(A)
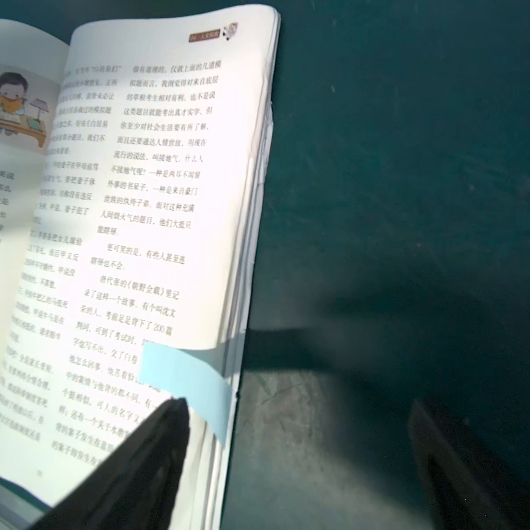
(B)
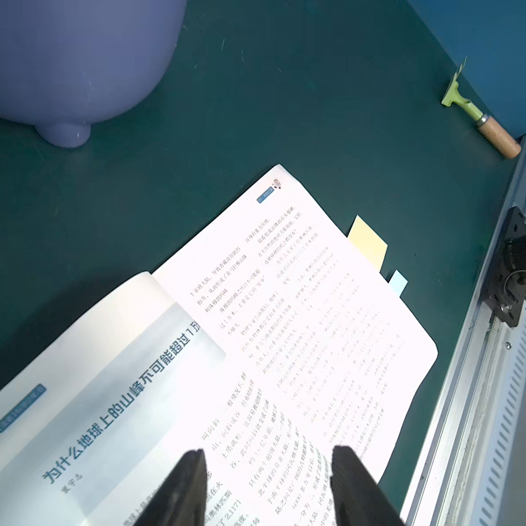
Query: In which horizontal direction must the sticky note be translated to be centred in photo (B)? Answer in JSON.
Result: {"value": "left"}
